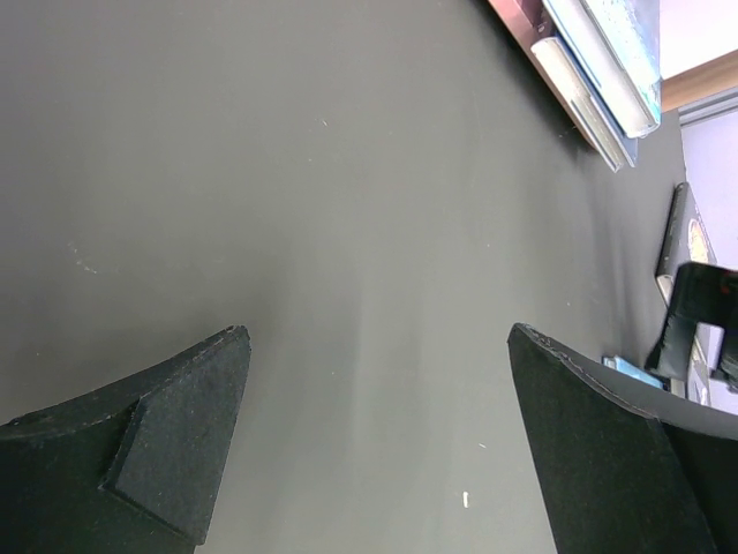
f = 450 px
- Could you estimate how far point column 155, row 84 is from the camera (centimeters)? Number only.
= 17.0
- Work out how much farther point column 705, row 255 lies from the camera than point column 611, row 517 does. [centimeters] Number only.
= 56.4
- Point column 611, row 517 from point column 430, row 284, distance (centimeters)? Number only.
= 18.2
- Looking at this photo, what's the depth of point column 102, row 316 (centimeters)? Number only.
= 14.7
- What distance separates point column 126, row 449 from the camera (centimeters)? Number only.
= 7.9
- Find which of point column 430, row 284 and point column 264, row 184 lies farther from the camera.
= point column 430, row 284
